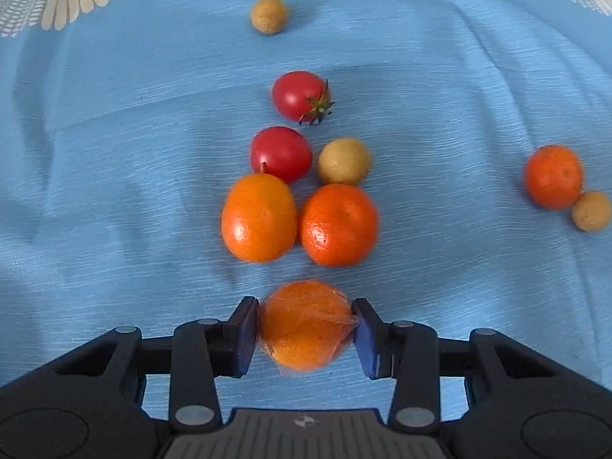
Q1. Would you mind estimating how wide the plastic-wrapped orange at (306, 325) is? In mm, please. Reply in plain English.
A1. In reality, the plastic-wrapped orange at (306, 325) is 35 mm wide.

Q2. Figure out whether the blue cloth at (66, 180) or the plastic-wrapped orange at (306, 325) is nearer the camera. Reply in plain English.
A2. Weighing the plastic-wrapped orange at (306, 325) against the blue cloth at (66, 180) for camera distance, the nearer is the plastic-wrapped orange.

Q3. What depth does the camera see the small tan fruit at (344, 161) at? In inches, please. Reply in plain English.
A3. From where the picture was taken, the small tan fruit at (344, 161) is about 6.9 in away.

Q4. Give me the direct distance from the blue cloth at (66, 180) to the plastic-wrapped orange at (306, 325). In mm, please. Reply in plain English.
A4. The estimated distance from the plastic-wrapped orange at (306, 325) to the blue cloth at (66, 180) is 167 mm.

